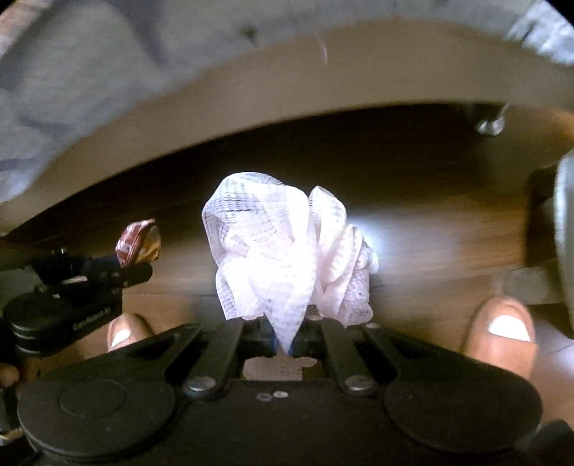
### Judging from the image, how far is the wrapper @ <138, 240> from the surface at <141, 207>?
About 27.6 cm.

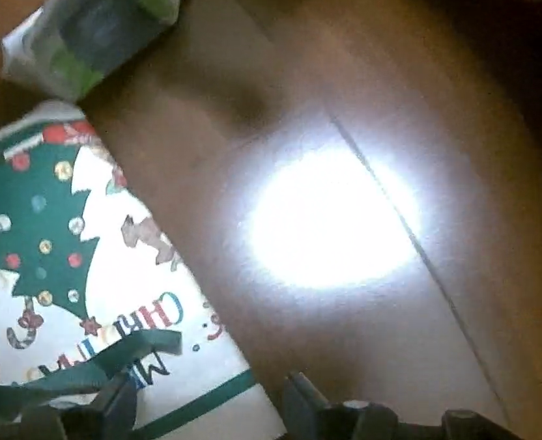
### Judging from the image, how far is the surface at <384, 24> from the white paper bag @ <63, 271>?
About 19.5 cm.

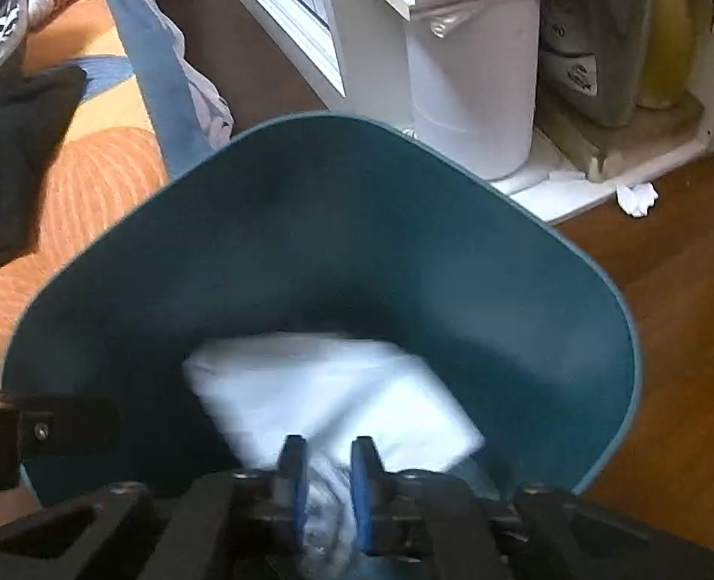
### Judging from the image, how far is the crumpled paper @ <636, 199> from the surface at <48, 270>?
About 78.0 cm.

